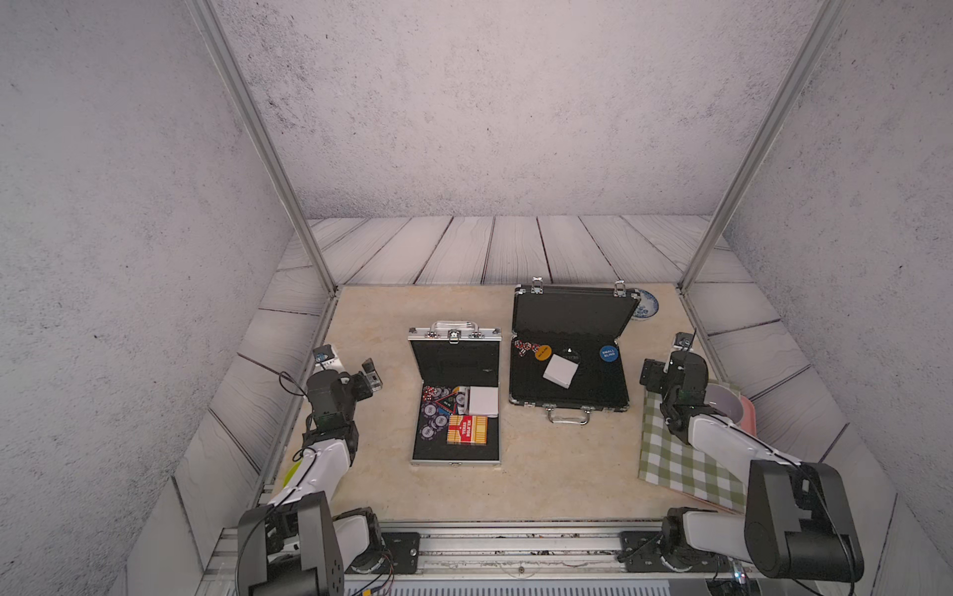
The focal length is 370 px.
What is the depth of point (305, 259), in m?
1.127
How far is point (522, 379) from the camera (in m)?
0.973
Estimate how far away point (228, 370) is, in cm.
78.5
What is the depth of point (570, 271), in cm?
123.4
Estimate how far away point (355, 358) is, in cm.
105.8
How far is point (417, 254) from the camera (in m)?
1.182
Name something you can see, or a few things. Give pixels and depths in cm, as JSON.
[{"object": "silver aluminium poker case", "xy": [456, 386], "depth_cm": 98.0}, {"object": "black poker case", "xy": [559, 332], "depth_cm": 104.5}, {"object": "white card deck box", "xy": [561, 371], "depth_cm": 98.0}, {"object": "white card deck silver case", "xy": [484, 400], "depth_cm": 92.7}, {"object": "red orange card deck", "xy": [461, 428], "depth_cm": 88.5}, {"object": "red translucent dice", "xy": [523, 347], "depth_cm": 104.5}]
